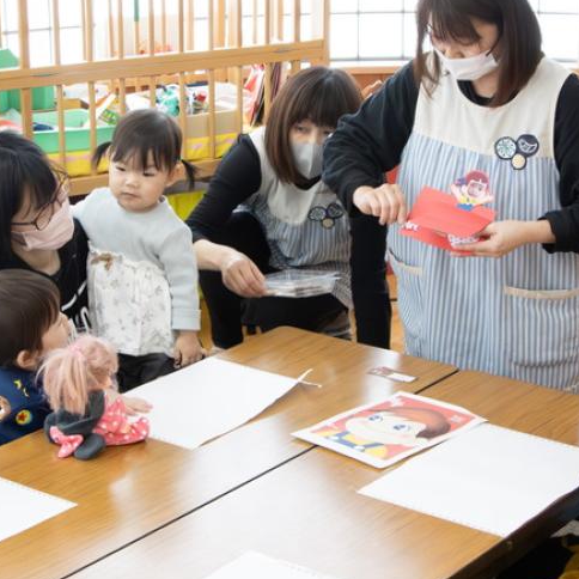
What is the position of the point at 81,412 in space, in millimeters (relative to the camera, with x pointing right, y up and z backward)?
(-333, -197, -1844)

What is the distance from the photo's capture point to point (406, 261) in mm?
2585

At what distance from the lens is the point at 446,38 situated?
227 cm

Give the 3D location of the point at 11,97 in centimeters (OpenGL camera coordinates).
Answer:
(-100, 69, -417)

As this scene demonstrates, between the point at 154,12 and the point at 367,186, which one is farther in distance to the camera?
the point at 154,12

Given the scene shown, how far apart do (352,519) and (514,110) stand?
1.07 metres

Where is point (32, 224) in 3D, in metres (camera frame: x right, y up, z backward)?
(-0.51, 0.13, -2.31)

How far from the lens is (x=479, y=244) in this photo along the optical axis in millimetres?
2236

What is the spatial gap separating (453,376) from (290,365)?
0.32 m

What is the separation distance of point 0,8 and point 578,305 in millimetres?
3038

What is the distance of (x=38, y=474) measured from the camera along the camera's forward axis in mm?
1779

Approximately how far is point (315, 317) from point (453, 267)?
2.47 ft

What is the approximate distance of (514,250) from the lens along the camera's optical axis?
2.39 m

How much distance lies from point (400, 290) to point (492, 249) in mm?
475

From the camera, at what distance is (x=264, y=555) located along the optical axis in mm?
1515

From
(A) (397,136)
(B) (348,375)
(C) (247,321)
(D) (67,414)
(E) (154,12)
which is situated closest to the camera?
(D) (67,414)

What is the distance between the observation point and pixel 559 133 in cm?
232

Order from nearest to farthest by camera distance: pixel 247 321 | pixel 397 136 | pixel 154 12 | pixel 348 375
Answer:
1. pixel 348 375
2. pixel 397 136
3. pixel 247 321
4. pixel 154 12

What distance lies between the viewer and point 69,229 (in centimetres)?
239

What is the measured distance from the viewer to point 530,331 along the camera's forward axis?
2.45 metres

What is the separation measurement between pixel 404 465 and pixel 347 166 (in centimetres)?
95

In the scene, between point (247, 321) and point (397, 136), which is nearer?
point (397, 136)

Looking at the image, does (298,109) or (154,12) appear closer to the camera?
(298,109)
